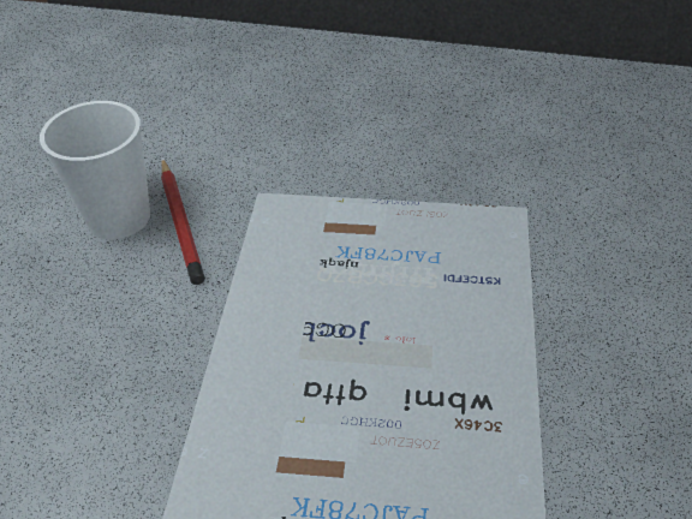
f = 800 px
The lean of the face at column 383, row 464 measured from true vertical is 90°.
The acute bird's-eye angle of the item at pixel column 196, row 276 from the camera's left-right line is 71°.
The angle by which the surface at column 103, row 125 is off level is 83°.
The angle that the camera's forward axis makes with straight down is 44°.
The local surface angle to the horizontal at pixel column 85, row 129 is 83°.
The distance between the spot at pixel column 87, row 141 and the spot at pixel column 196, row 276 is 13.6 cm.
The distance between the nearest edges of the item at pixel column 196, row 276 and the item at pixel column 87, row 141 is 1.4 cm.
